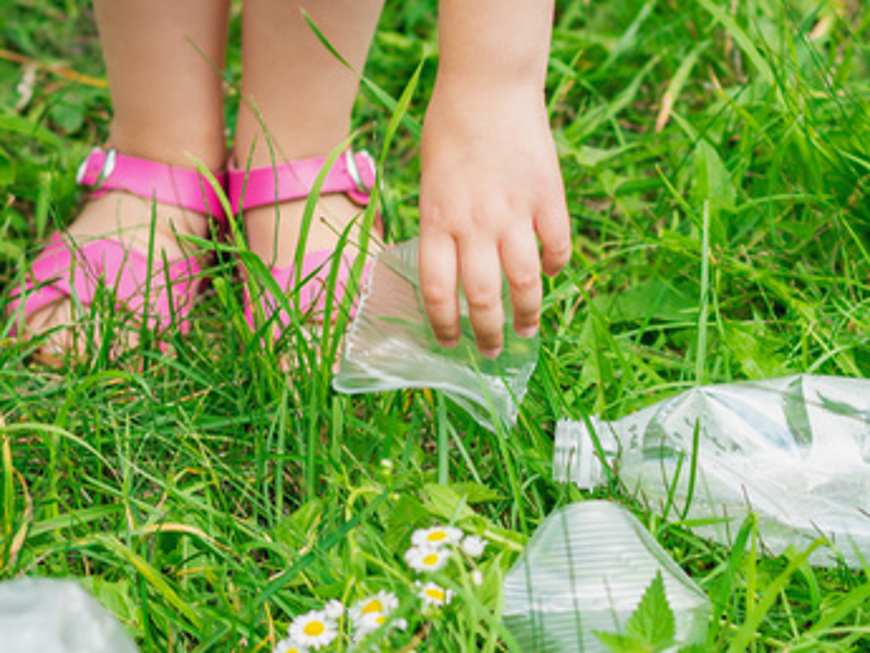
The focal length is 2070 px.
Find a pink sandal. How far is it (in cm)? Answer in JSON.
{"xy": [122, 258], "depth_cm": 82.6}
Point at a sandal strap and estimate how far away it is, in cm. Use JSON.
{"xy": [152, 182], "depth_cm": 84.1}
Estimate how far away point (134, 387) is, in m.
0.764
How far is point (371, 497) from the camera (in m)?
0.713
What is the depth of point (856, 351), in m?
0.792
